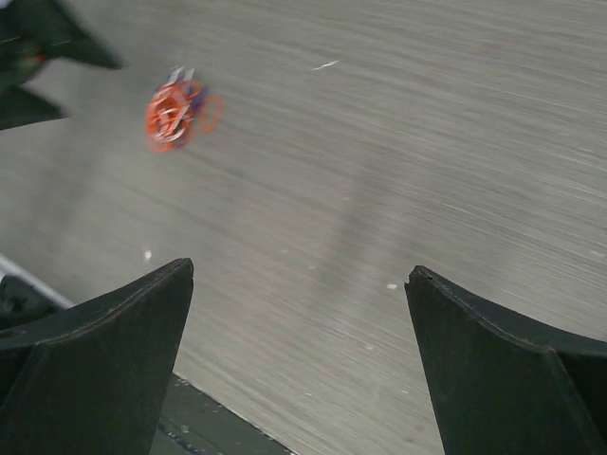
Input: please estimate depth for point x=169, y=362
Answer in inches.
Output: 4.9 in.
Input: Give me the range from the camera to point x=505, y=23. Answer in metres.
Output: 0.343 m.
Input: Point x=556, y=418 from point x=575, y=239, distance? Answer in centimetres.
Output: 31.1 cm.
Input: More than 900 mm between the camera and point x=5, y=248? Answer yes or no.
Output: No.
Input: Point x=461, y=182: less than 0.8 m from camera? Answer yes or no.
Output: Yes.
